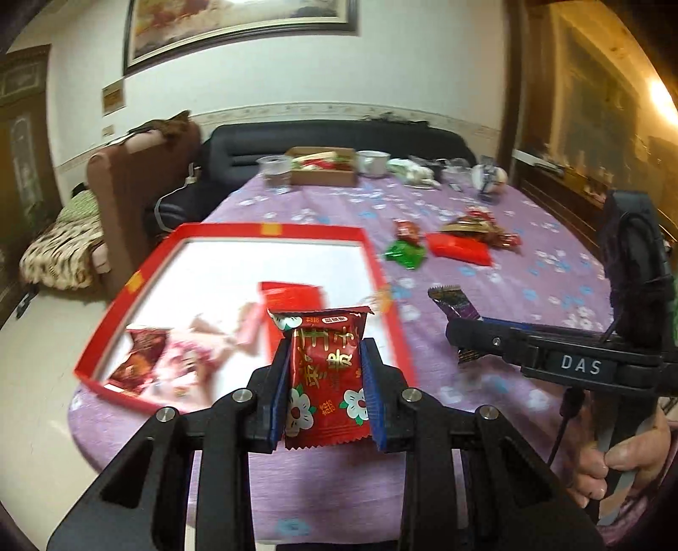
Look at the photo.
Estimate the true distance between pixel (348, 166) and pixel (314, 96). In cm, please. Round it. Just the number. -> 130
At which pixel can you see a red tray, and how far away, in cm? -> (404, 347), 19 centimetres
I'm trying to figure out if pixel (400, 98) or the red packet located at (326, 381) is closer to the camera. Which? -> red packet located at (326, 381)
